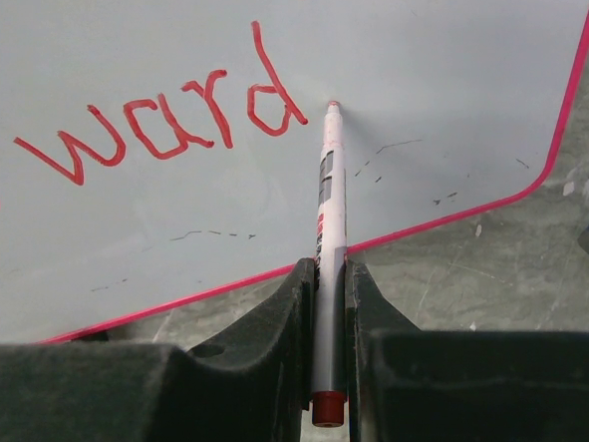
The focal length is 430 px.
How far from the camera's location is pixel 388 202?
23.8 centimetres

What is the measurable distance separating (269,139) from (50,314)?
161 millimetres

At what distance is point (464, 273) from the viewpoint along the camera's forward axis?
286 millimetres

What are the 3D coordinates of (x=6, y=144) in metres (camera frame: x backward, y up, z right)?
(-0.175, 0.029, -0.106)

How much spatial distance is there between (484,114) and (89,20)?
170 millimetres

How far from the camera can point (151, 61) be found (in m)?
0.157

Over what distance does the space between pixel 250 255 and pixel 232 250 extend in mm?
12

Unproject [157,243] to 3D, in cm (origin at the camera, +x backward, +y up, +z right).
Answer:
(-22.8, -1.1, -6.7)

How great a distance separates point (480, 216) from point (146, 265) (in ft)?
0.705

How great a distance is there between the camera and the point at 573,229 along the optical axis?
0.934 ft

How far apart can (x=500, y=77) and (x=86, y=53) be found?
169 mm

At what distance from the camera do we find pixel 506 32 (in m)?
0.173

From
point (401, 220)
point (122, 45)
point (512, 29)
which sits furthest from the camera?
point (401, 220)

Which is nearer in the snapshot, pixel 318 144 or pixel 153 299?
pixel 318 144

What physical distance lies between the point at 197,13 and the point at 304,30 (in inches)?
1.47

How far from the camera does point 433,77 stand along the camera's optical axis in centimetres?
18.3

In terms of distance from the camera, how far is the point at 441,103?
19.4 centimetres

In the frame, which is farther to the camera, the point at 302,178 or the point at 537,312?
the point at 537,312

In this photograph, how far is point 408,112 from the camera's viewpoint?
0.638ft

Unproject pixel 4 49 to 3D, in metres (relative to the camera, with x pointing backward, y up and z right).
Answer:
(-0.149, 0.054, -0.091)

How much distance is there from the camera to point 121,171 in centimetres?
19.2

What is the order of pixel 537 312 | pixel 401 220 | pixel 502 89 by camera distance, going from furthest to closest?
pixel 537 312 → pixel 401 220 → pixel 502 89
